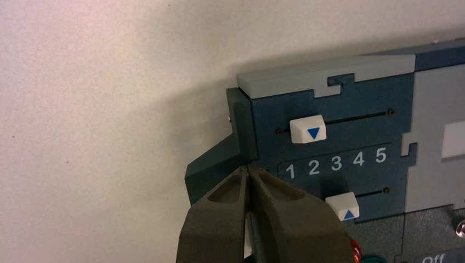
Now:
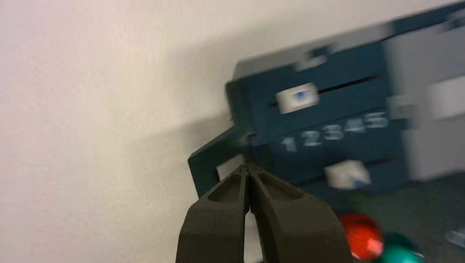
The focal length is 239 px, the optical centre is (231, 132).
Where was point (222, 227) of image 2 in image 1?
on the gripper
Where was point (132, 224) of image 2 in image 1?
[52, 120]
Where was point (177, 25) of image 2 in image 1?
out of view
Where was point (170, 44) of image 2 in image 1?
out of view
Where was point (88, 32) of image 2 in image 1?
out of view
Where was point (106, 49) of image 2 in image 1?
out of view
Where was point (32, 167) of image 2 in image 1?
out of view
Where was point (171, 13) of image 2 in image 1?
out of view
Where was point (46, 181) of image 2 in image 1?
out of view
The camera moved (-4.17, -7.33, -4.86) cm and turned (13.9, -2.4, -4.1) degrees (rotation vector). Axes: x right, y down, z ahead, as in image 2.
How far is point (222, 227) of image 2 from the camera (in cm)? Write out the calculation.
In image 1: it moves with the camera, so can't triangulate
Depth ≈ 7.3 cm
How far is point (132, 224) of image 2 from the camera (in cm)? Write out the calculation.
In image 1: (52, 120)
Lens distortion: small
With the camera's turn undone = (52, 120) rotated by (-13.9, 2.4, 4.1) degrees = (65, 166)
Shift in x = 65 - 132 = -67 px
Pixels from centre = 65 - 231 = -166 px
Depth = (focal length · move right - pixels from centre · move ahead) / shift = (239 · (-4.17) - (-166) · (-4.86)) / (-67) = (-996.63 - 806.76) / (-67) = -1803.39 / (-67) = 26.9 cm
